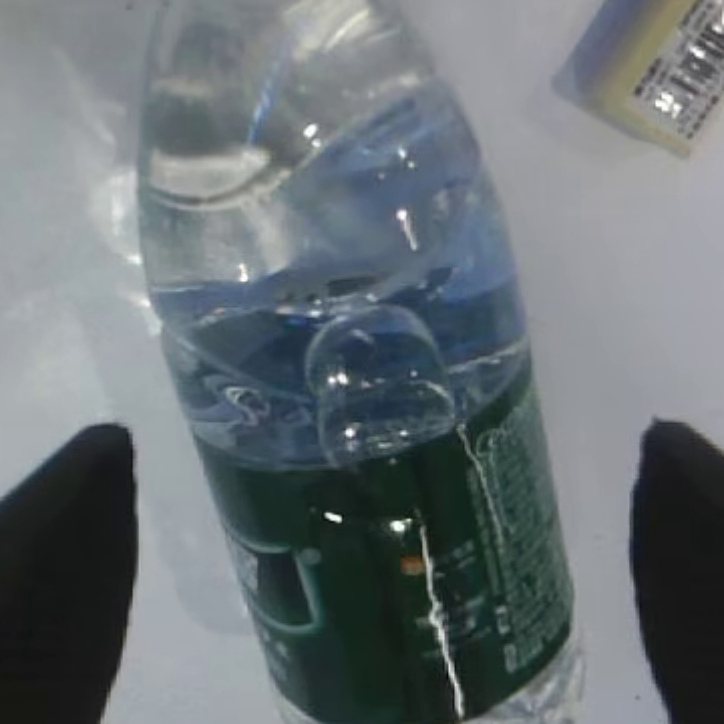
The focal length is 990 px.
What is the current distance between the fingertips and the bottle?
approximately 3.4 centimetres
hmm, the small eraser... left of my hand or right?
right
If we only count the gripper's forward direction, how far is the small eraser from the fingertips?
approximately 7.8 centimetres
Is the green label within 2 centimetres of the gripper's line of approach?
no
